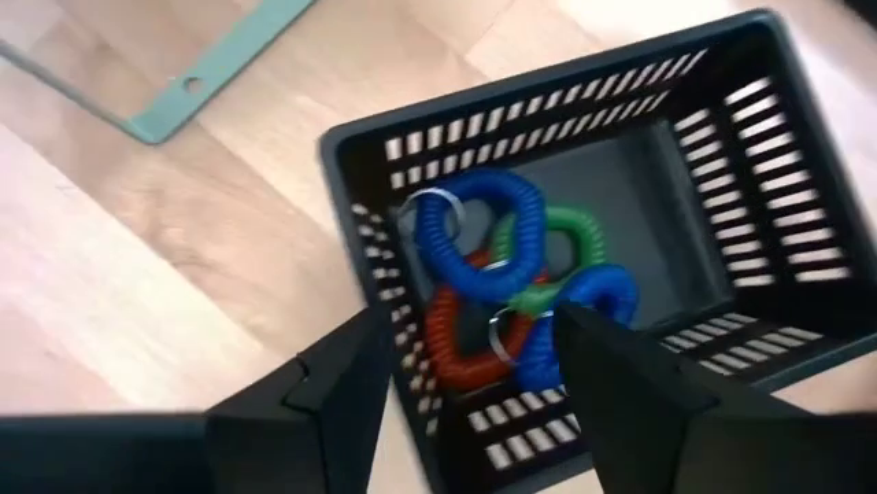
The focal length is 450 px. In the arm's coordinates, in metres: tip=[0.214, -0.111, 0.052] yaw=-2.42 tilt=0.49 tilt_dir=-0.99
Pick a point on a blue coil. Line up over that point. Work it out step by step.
Blue coil: pixel (600, 288)
Going straight down, the gripper lands at: (454, 315)
Error right in the image ≈ 0.050 m
Error up in the image ≈ 0.010 m
Image right, in the arm's axes = (cos(yaw), sin(yaw)) = (cos(-2.42), sin(-2.42)) = (-0.751, -0.661)
Image up, in the arm's axes = (-sin(yaw), cos(yaw)) = (0.661, -0.751)
Move = error right × image right + error up × image up = 0.050 × (-0.751, -0.661) + 0.010 × (0.661, -0.751) = (-0.031, -0.041) m
New position = tip + move = (0.214, -0.111) + (-0.031, -0.041) = (0.183, -0.152) m
Distance to move = √((-0.031)² + (-0.041)²) = 0.051 m
Already lined up (within 0.02 m)? 0.051 ≥ 0.02, so no
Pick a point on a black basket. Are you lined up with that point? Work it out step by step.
Black basket: pixel (662, 132)
Going straight down, the gripper lands at: (454, 315)
Error right in the image ≈ 0.091 m
Error up in the image ≈ 0.078 m
Image right, in the arm's axes = (cos(yaw), sin(yaw)) = (cos(-2.42), sin(-2.42)) = (-0.751, -0.661)
Image up, in the arm's axes = (-sin(yaw), cos(yaw)) = (0.661, -0.751)
Move = error right × image right + error up × image up = 0.091 × (-0.751, -0.661) + 0.078 × (0.661, -0.751) = (-0.017, -0.119) m
New position = tip + move = (0.214, -0.111) + (-0.017, -0.119) = (0.197, -0.230) m
Distance to move = √((-0.017)² + (-0.119)²) = 0.120 m
Lined up (within 0.02 m)? 0.120 ≥ 0.02, so no
